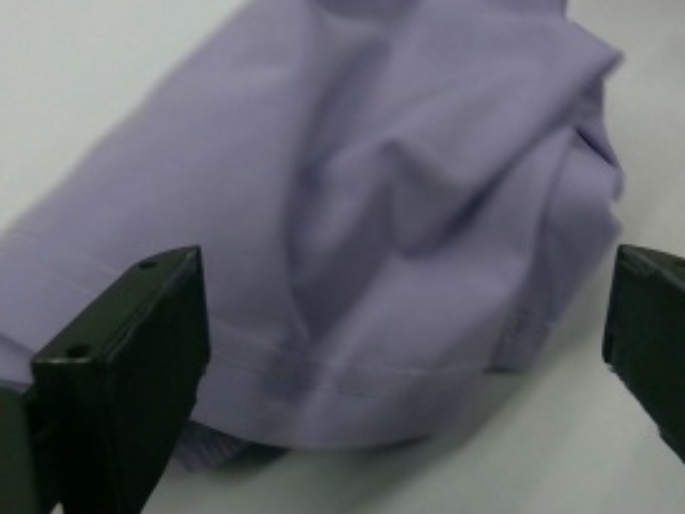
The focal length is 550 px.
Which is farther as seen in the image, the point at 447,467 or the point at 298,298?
the point at 447,467

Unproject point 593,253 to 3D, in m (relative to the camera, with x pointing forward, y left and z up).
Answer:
(0.139, -0.065, 0.001)

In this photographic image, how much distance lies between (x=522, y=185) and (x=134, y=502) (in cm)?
10.7

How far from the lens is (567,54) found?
0.15 metres

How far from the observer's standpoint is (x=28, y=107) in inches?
10.68

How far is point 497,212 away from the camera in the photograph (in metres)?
0.14

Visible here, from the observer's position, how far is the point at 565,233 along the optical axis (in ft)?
0.45

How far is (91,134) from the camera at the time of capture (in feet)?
0.83

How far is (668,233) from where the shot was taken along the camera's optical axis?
0.19 metres

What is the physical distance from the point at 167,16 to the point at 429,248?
0.24 m

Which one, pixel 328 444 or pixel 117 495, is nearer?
pixel 117 495

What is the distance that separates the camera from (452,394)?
14.1 cm

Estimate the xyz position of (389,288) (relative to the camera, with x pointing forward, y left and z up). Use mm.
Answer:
(138, -12, -8)

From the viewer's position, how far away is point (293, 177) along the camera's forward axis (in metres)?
0.14

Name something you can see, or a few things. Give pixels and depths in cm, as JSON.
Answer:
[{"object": "cloth", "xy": [399, 190], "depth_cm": 13.7}]

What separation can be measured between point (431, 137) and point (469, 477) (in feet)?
0.31

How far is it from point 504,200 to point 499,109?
0.03 meters

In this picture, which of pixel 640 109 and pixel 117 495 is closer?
pixel 117 495
